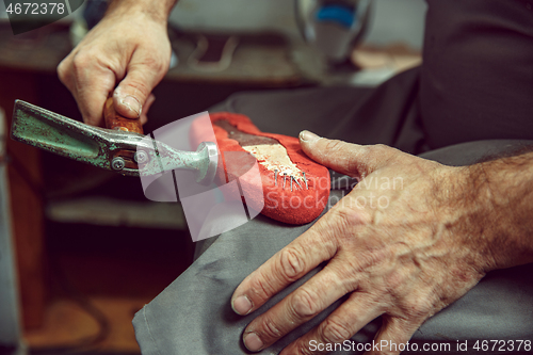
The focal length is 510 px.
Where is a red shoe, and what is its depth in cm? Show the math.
Position in the image: (275, 168)
Opposite edges: (193, 124), (322, 210)
Apparent size = sqrt((322 - 193)**2 + (210 - 124)**2) = 155 px
True size ~ 11.5 cm
Distance from the camera = focal length * true size / apparent size = 510 * 11.5 / 155 = 37.8 cm
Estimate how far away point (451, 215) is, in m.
0.36
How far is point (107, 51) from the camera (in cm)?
45.9
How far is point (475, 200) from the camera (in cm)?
35.3
